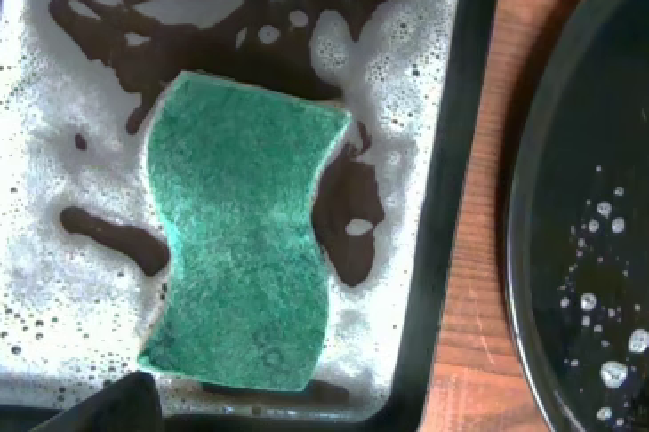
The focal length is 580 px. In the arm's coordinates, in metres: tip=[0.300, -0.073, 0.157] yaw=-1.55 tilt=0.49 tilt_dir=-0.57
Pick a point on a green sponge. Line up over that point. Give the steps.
Green sponge: at (244, 228)
Going straight down, the gripper lands at: (294, 267)
Gap right in the picture ≈ -0.019 m
Gap up in the picture ≈ 0.015 m
Picture right, in the arm's axes = (cos(yaw), sin(yaw)) = (cos(-1.55), sin(-1.55)) = (0.021, -1.000)
Picture up, in the arm's axes = (-sin(yaw), cos(yaw)) = (1.000, 0.021)
Move = gap right × picture right + gap up × picture up = -0.019 × (0.021, -1.000) + 0.015 × (1.000, 0.021) = (0.015, 0.019) m
New position = tip + move = (0.300, -0.073) + (0.015, 0.019) = (0.315, -0.054) m
Distance to move = √(0.015² + 0.019²) = 0.024 m
Lined up already (within 0.02 m)? 0.024 ≥ 0.02, so no
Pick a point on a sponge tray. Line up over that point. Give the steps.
Sponge tray: at (448, 237)
Going straight down, the gripper lands at: (294, 267)
Gap right in the picture ≈ 0.069 m
Gap up in the picture ≈ 0.009 m
Picture right, in the arm's axes = (cos(yaw), sin(yaw)) = (cos(-1.55), sin(-1.55)) = (0.021, -1.000)
Picture up, in the arm's axes = (-sin(yaw), cos(yaw)) = (1.000, 0.021)
Move = gap right × picture right + gap up × picture up = 0.069 × (0.021, -1.000) + 0.009 × (1.000, 0.021) = (0.010, -0.069) m
New position = tip + move = (0.300, -0.073) + (0.010, -0.069) = (0.310, -0.142) m
Distance to move = √(0.010² + (-0.069)²) = 0.070 m
Lined up already (within 0.02 m)? 0.070 ≥ 0.02, so no
